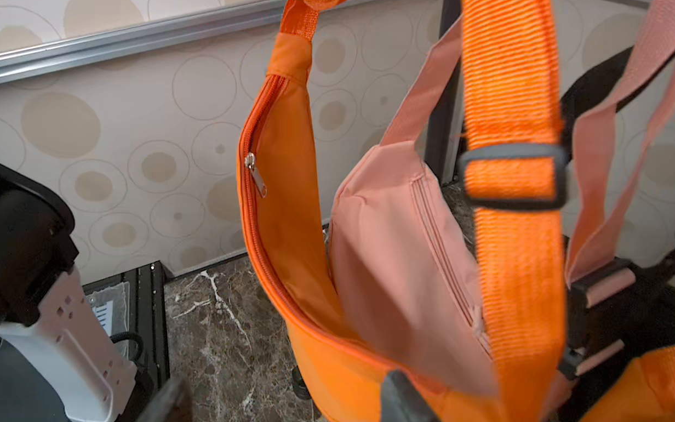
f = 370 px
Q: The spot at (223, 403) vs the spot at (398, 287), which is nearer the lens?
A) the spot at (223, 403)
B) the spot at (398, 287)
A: B
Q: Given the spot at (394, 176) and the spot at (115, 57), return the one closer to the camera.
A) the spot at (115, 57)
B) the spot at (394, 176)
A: B
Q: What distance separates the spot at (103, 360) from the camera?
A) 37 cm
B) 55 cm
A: A
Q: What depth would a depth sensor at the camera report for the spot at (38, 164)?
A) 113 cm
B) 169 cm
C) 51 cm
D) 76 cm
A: C
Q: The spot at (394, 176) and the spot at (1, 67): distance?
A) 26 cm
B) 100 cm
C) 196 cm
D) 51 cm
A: D
